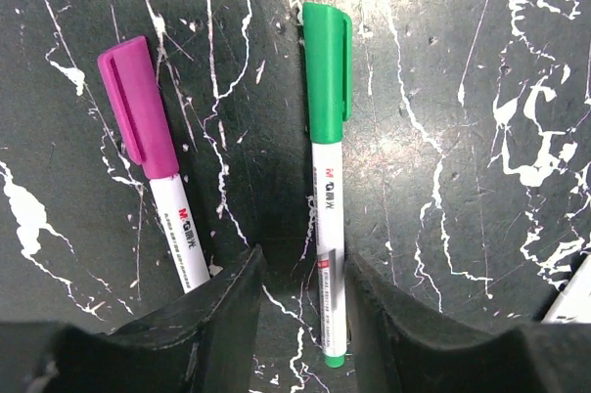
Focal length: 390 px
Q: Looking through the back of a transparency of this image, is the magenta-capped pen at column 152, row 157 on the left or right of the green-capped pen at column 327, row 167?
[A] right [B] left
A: A
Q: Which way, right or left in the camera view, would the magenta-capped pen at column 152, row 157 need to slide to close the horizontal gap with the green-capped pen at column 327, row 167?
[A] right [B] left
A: A
